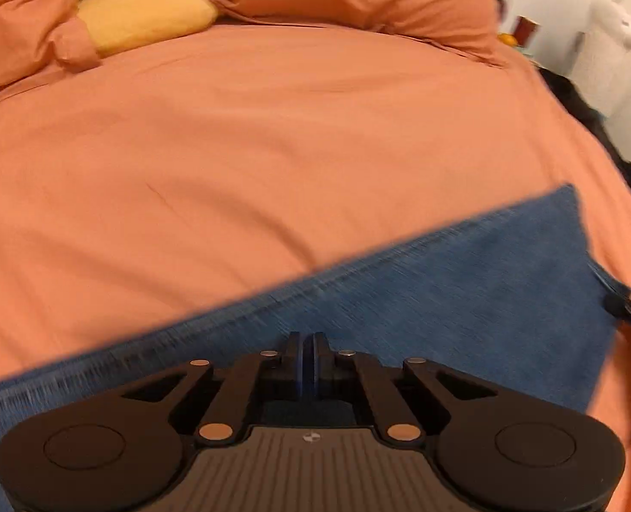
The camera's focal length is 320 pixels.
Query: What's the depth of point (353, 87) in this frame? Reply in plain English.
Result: Looks like 0.305 metres.
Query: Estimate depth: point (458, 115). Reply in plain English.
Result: Depth: 0.325 metres.
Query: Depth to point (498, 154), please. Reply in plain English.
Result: Roughly 0.302 metres.
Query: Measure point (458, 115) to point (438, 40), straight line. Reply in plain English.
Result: ~0.302 metres
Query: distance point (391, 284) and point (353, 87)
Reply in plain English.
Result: ~0.233 metres
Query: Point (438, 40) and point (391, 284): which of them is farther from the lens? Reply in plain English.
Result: That's point (438, 40).
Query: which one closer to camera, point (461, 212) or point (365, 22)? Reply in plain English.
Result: point (461, 212)
